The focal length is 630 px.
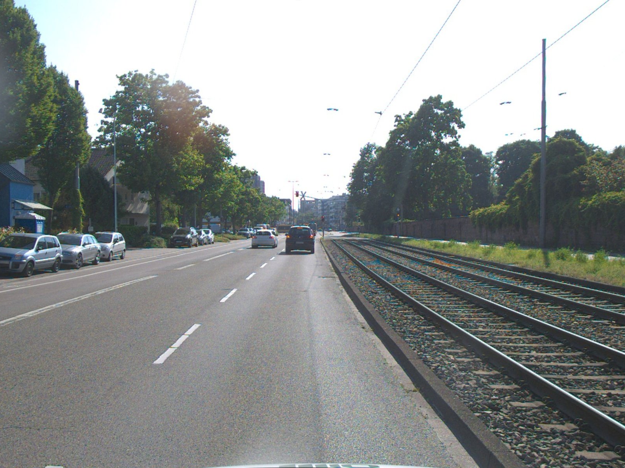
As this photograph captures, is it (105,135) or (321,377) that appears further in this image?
(105,135)

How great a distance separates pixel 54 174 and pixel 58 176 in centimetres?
45

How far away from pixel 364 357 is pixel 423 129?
7059cm

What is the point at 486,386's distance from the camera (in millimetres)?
6311

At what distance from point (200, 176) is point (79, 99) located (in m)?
29.8

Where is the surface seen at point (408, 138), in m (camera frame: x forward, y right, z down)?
(77.35, 11.75, -11.15)

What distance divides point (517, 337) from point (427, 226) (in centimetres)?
6713

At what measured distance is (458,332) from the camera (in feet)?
30.5

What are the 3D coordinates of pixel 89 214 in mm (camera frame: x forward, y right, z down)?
(49417, -17653, -1454)

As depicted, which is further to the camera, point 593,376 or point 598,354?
point 598,354

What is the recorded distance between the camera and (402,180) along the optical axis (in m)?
78.8

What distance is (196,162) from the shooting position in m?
58.0

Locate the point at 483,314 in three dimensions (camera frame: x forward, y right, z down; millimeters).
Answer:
(11860, 3185, 1437)

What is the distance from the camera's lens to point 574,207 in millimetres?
33836

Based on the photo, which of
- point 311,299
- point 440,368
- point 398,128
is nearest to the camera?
point 440,368

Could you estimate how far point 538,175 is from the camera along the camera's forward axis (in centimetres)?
3897

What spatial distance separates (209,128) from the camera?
68557 mm

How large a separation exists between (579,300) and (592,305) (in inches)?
33.2

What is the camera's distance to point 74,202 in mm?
40326

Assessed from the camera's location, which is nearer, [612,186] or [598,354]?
[598,354]

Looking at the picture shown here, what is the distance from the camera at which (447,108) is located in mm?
77744

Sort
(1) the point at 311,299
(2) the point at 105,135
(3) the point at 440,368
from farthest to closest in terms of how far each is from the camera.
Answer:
(2) the point at 105,135 > (1) the point at 311,299 > (3) the point at 440,368

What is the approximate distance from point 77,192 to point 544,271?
30.6m
